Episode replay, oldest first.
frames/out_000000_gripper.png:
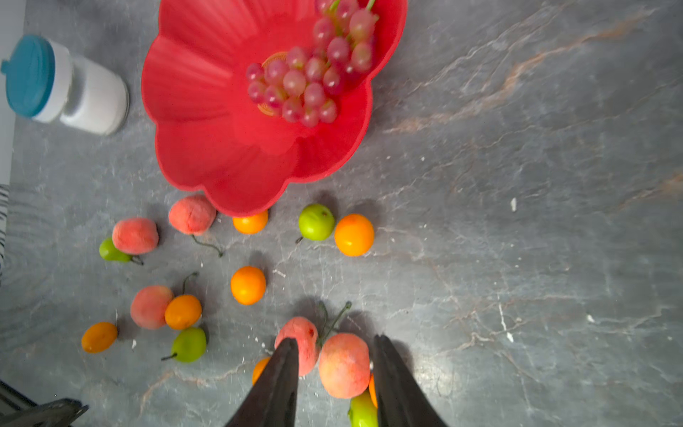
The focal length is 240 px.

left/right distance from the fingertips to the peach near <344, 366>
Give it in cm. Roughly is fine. Right: 1 cm
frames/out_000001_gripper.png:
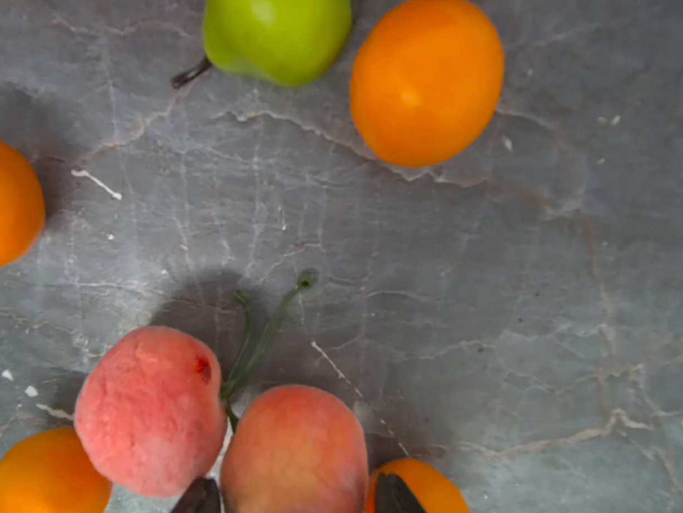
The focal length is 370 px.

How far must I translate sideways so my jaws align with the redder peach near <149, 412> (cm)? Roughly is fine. Left: 3 cm
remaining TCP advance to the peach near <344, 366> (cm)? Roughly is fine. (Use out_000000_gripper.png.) 5 cm
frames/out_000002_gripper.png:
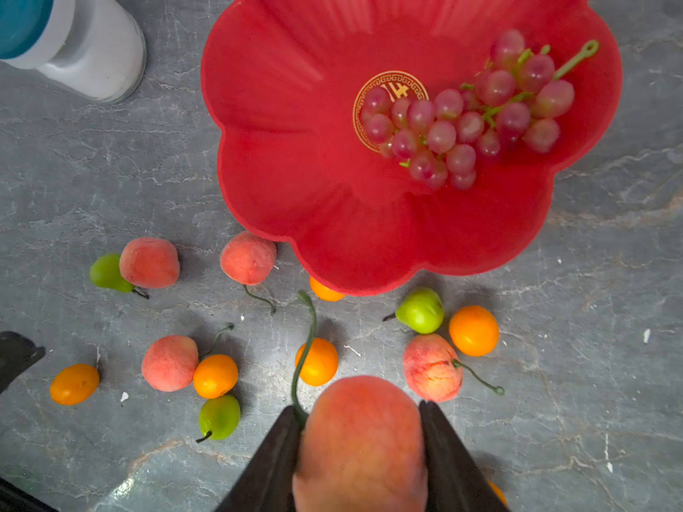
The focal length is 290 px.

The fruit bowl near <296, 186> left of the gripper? Yes
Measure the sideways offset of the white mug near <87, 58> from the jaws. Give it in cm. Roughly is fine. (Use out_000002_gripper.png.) Left: 21 cm
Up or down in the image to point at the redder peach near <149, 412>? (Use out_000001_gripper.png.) Up
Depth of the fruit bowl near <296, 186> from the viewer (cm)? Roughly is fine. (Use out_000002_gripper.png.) 22 cm
